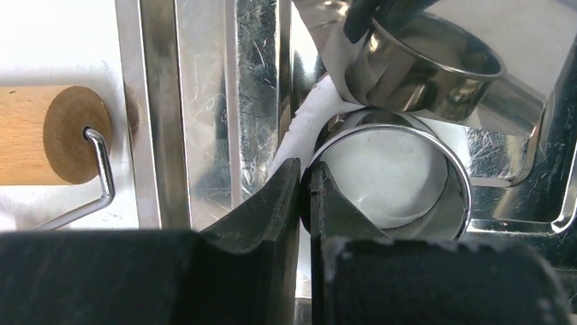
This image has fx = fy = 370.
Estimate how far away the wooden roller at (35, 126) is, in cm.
14.1
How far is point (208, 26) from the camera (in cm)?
15.4
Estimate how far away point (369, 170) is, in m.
0.168
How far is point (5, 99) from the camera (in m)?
0.136
